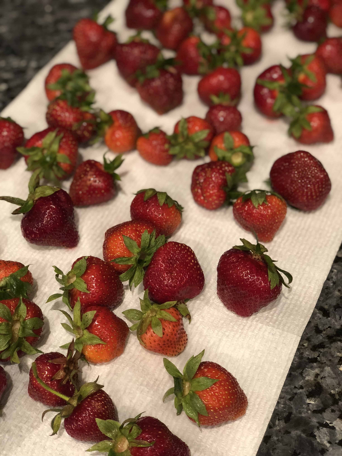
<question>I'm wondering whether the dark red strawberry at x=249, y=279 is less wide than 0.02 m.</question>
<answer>nope</answer>
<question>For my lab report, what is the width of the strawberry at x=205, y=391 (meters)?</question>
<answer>Maybe 0.029 m.</answer>
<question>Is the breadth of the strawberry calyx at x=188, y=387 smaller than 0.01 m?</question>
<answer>nope</answer>
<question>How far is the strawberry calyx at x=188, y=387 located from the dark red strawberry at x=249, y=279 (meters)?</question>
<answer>That's roughly 0.063 m.</answer>
